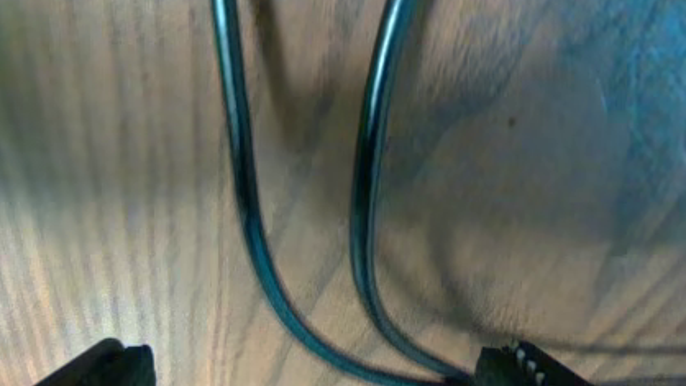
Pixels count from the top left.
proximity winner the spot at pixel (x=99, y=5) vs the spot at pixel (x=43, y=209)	the spot at pixel (x=99, y=5)
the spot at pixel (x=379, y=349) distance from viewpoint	160 mm
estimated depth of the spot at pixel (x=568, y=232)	126 mm
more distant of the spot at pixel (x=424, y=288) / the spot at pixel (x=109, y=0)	the spot at pixel (x=424, y=288)
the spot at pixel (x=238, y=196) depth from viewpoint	121 mm
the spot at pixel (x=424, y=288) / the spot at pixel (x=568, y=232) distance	38 mm
